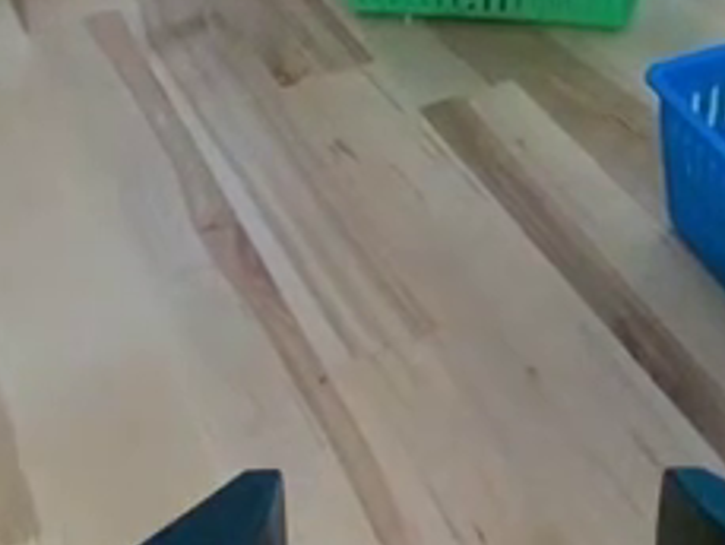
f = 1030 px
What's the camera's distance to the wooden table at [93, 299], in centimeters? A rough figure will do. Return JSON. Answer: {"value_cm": 35}
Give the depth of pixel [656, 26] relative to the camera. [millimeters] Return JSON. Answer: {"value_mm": 457}
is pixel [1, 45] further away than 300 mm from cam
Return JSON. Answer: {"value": true}
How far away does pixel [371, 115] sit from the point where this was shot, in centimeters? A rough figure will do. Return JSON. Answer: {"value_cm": 42}
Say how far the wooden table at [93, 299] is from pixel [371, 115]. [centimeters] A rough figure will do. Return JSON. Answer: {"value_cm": 14}
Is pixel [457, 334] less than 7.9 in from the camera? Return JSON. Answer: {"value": false}
